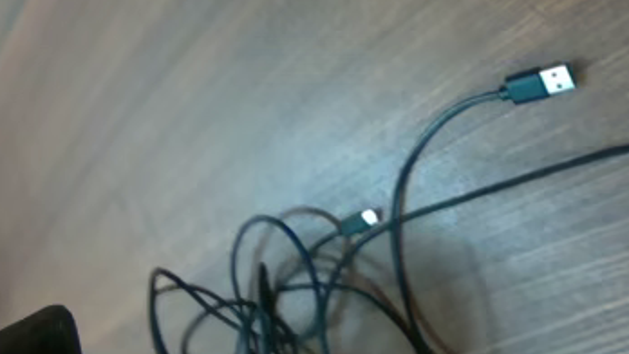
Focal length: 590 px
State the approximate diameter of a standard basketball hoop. A standard basketball hoop is about 18 inches (46 cm) in diameter.
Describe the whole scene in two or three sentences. A tangle of thin dark cables lies on a greyish-brown surface with a wood grain. Two connectors with shiny metal ends are visible, one near the upper right and another nearer the middle. A dark object pokes into the lower left corner, and the picture is somewhat blurry.
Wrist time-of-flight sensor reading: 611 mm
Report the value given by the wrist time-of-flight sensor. 611 mm
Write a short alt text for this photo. Tangled dark cables with metal-tipped connectors lie on a wood-grain surface.
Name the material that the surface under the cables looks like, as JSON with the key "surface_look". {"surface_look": "wood"}
Check whether the distance from the camera to the USB plug @ <543, 83> exceeds 600 millimeters. No.
